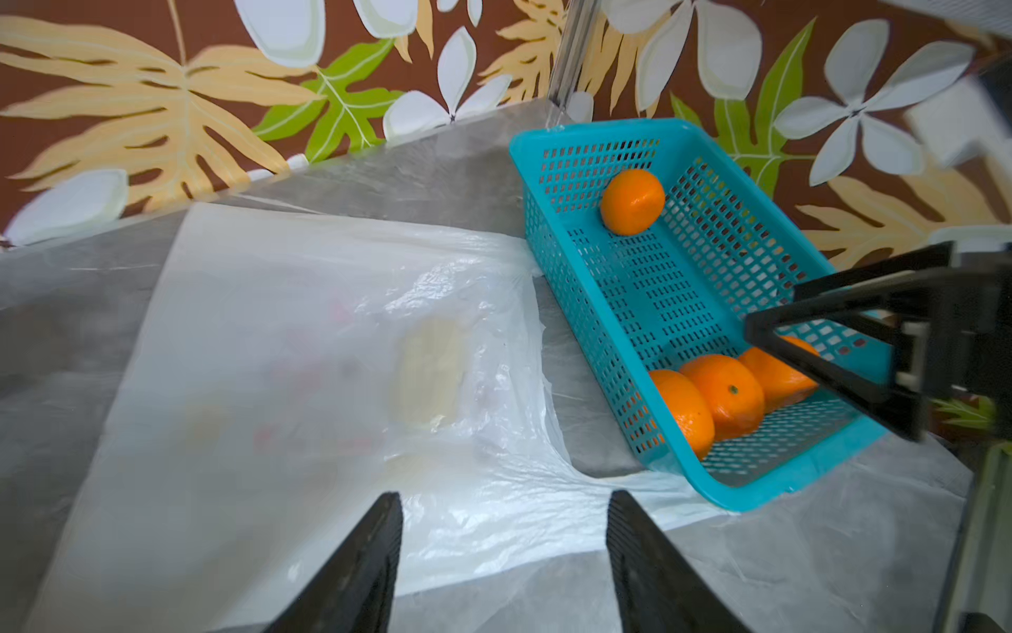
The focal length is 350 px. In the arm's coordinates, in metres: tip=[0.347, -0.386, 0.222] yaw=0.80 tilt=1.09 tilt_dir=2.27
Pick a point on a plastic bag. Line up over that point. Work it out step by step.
Plastic bag: pixel (258, 438)
Spot straight below the gripper: (452, 553)
Gap right in the image ≈ -0.153 m
Gap up in the image ≈ 0.069 m
Image right, in the arm's axes = (cos(yaw), sin(yaw)) = (cos(0.80), sin(0.80)) = (0.697, 0.717)
Image up, in the arm's axes = (-sin(yaw), cos(yaw)) = (-0.717, 0.697)
Move = gap right × image right + gap up × image up = -0.153 × (0.697, 0.717) + 0.069 × (-0.717, 0.697) = (-0.156, -0.062) m
Target = tip + move = (0.347, -0.386) + (-0.156, -0.062) = (0.191, -0.448) m
Length of the move = √((-0.156)² + (-0.062)²) = 0.168 m
Lined up before moving (within 0.02 m)? 0.168 ≥ 0.02, so no
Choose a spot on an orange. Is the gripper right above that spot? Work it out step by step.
Orange: pixel (634, 194)
Spot straight below the gripper: (452, 553)
Gap right in the image ≈ 0.182 m
Gap up in the image ≈ 0.329 m
Image right, in the arm's axes = (cos(yaw), sin(yaw)) = (cos(0.80), sin(0.80)) = (0.697, 0.717)
Image up, in the arm's axes = (-sin(yaw), cos(yaw)) = (-0.717, 0.697)
Move = gap right × image right + gap up × image up = 0.182 × (0.697, 0.717) + 0.329 × (-0.717, 0.697) = (-0.109, 0.360) m
Target = tip + move = (0.347, -0.386) + (-0.109, 0.360) = (0.238, -0.026) m
Length of the move = √((-0.109)² + 0.360²) = 0.376 m
Lined up (within 0.02 m)? 0.376 ≥ 0.02, so no
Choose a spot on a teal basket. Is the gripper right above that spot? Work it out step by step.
Teal basket: pixel (659, 293)
Spot straight below the gripper: (452, 553)
Gap right in the image ≈ 0.228 m
Gap up in the image ≈ 0.246 m
Image right, in the arm's axes = (cos(yaw), sin(yaw)) = (cos(0.80), sin(0.80)) = (0.697, 0.717)
Image up, in the arm's axes = (-sin(yaw), cos(yaw)) = (-0.717, 0.697)
Move = gap right × image right + gap up × image up = 0.228 × (0.697, 0.717) + 0.246 × (-0.717, 0.697) = (-0.017, 0.335) m
Target = tip + move = (0.347, -0.386) + (-0.017, 0.335) = (0.330, -0.051) m
Length of the move = √((-0.017)² + 0.335²) = 0.335 m
Lined up (within 0.02 m)? 0.335 ≥ 0.02, so no
